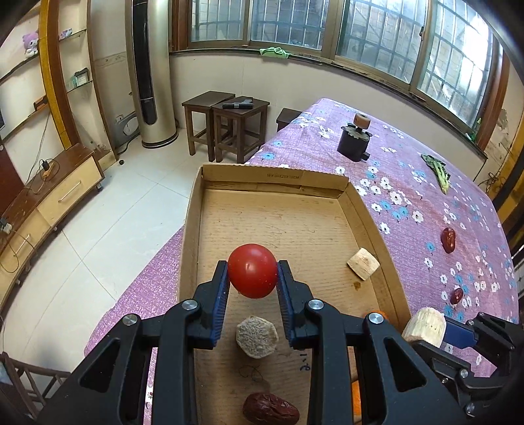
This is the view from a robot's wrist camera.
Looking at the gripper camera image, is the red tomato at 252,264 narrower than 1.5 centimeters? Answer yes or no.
No.

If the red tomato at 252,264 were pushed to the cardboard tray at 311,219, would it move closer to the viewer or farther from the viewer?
Farther.

